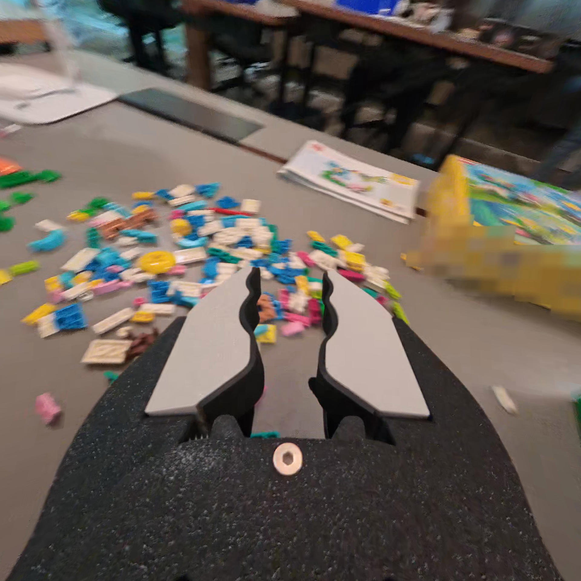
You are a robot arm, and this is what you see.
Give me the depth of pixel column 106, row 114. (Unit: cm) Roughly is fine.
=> 40 cm
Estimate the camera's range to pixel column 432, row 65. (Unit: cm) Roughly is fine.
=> 112 cm
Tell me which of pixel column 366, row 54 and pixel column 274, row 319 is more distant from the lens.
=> Pixel column 366, row 54
